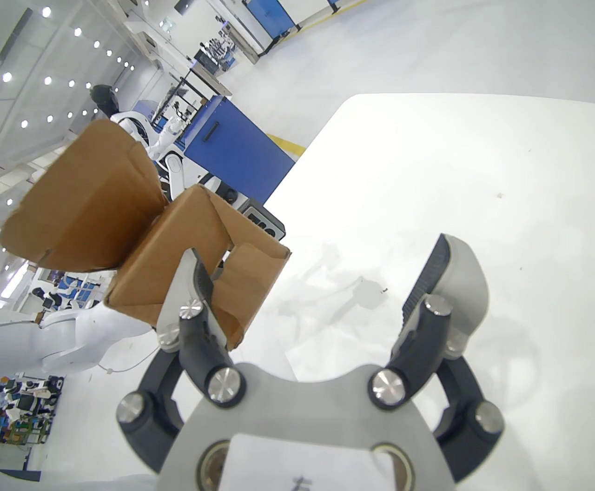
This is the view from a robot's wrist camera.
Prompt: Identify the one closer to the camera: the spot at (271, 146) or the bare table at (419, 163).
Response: bare table at (419, 163)

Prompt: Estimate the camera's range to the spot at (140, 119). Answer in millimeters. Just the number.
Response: 1932

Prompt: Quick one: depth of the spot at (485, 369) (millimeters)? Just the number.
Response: 239

